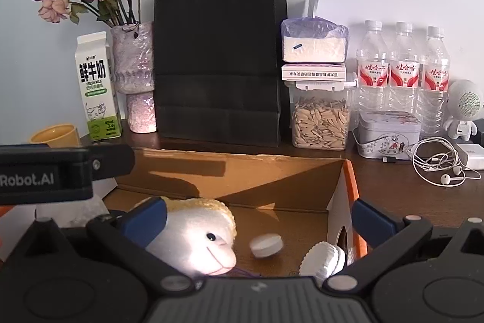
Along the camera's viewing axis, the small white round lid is 25.7 cm out.
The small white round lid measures 3.3 cm across.
